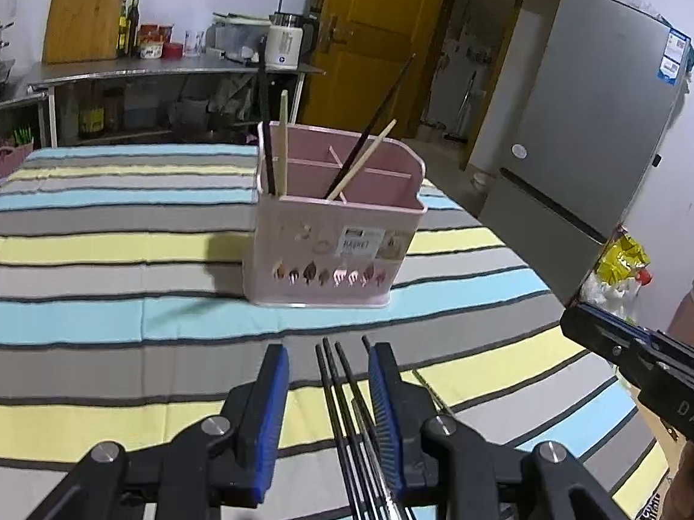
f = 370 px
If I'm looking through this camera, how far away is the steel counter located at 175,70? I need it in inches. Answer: 42 in
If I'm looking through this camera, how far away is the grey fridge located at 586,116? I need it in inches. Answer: 36 in
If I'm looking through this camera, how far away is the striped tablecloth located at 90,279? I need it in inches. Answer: 12 in
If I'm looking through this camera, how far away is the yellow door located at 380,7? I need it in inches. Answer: 60 in
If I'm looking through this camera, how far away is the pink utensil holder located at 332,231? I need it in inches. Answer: 12 in
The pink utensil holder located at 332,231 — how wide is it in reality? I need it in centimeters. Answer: 14 cm
